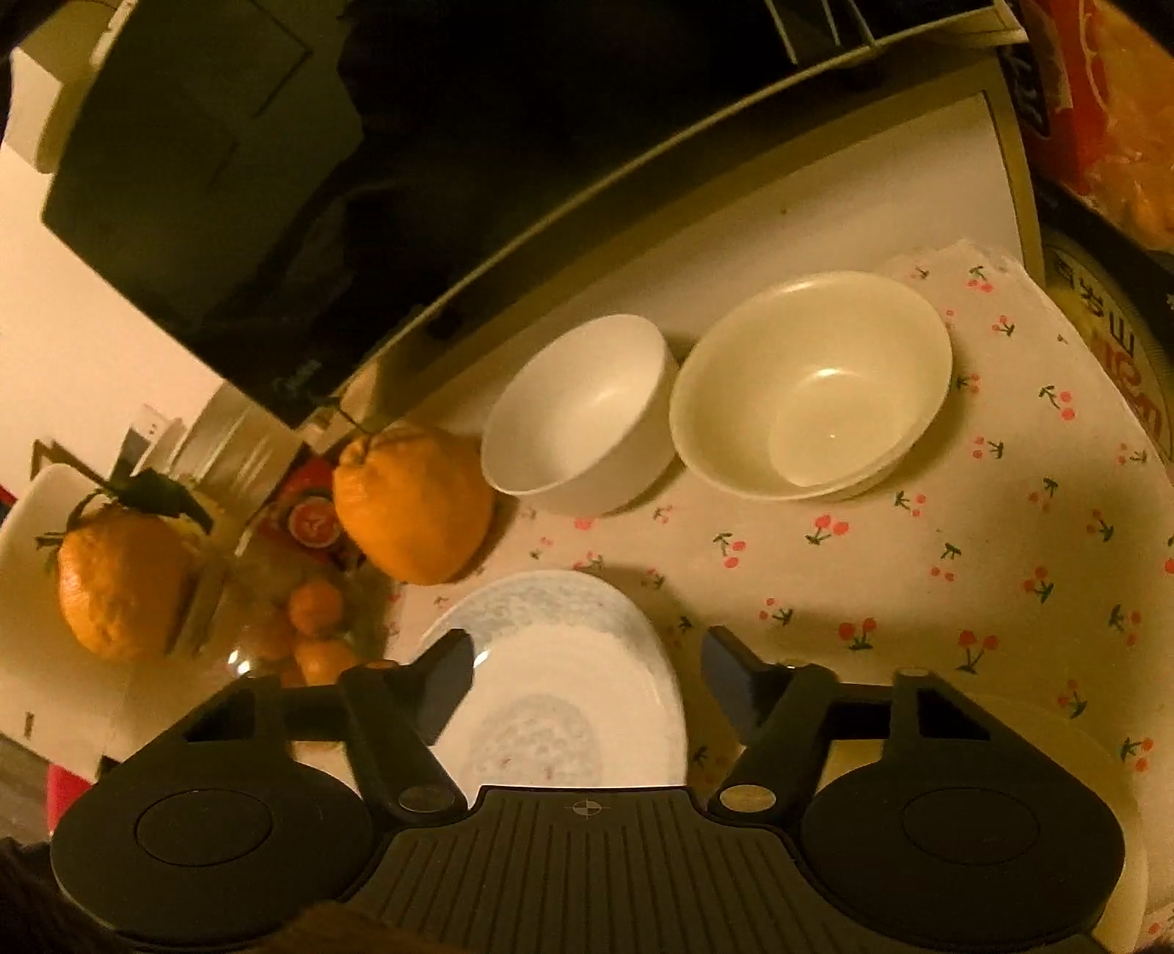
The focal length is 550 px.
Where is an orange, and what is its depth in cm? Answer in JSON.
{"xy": [413, 498], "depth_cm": 28.2}
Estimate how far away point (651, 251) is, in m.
0.265
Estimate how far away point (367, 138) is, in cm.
16.9
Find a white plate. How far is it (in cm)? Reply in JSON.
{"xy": [572, 700], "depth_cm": 22.6}
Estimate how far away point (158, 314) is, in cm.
22.0
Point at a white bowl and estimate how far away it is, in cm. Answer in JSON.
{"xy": [805, 395], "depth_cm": 23.2}
